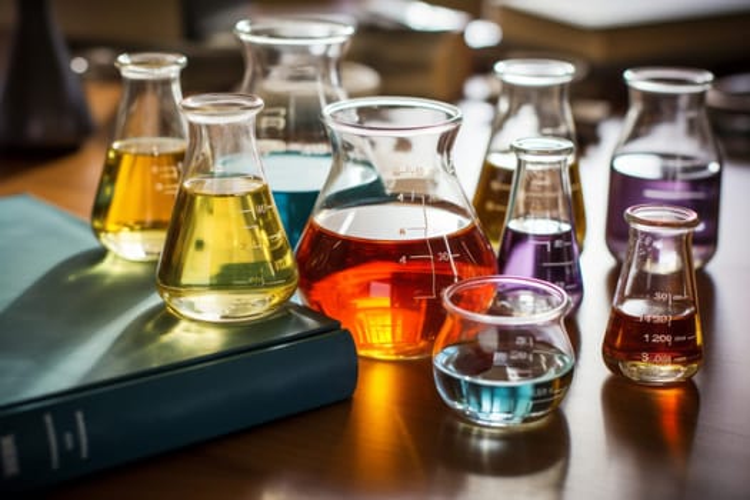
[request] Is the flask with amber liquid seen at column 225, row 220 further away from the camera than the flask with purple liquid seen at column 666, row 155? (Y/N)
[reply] N.
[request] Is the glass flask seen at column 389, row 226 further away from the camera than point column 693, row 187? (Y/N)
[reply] N.
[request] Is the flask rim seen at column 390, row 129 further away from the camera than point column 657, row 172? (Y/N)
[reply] N.
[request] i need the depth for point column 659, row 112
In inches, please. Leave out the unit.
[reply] 43.2
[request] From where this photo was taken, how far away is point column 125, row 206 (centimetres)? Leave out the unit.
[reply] 102.4
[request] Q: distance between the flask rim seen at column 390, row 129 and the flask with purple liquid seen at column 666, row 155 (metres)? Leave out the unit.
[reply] 0.272
